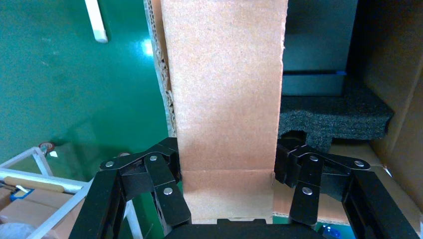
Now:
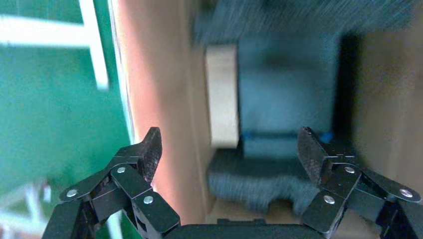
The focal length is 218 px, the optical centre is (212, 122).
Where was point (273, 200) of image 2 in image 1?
[287, 131]
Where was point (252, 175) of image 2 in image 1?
hidden
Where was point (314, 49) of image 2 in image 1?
out of view
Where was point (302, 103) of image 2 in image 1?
[320, 38]
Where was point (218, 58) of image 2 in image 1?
out of view
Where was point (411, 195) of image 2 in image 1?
on the gripper
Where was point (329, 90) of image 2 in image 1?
[350, 23]
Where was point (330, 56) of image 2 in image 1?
out of view
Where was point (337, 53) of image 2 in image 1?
out of view
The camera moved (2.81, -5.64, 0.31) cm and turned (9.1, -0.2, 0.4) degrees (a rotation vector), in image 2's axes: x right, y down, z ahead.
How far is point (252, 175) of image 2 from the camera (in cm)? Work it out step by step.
In image 1: hidden, so can't triangulate
Estimated depth ≈ 38.9 cm
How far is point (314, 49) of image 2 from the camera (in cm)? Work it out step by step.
In image 1: out of view, so can't triangulate
Estimated depth ≈ 37.6 cm
